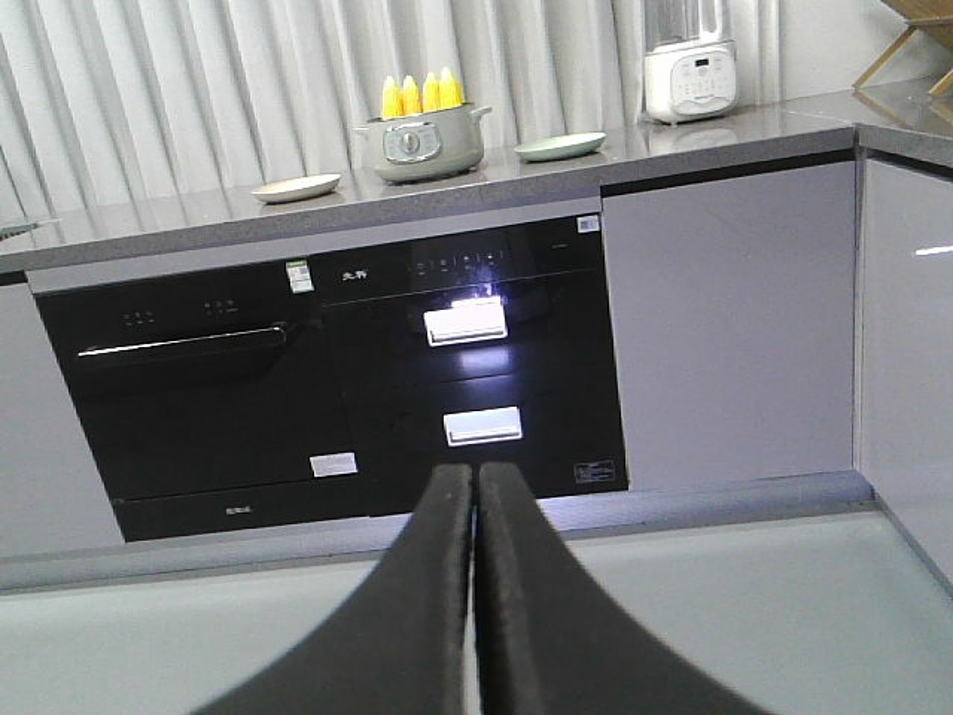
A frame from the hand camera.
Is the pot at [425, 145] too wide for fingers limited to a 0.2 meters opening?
no
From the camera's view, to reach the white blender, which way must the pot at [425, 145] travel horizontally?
right
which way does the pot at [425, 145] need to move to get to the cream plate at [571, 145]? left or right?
right
